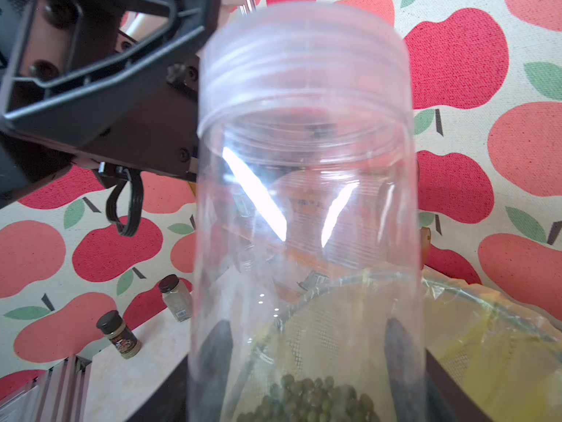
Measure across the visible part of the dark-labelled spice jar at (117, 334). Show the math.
Physical size ≈ 11.1 cm
Edge pixels: (103, 315), (134, 355)
Size in the image = √((134 − 103)² + (355 − 315)²) = 51 px
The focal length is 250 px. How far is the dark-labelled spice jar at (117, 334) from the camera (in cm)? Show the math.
Depth = focal length × physical size / size in the image = 250 × 11.1 / 51 = 54.4 cm
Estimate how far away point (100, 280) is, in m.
0.619
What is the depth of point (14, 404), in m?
0.543
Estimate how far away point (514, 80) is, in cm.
34.0
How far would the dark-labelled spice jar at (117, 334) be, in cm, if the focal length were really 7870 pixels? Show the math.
Depth = focal length × physical size / size in the image = 7870 × 11.1 / 51 = 1712.9 cm
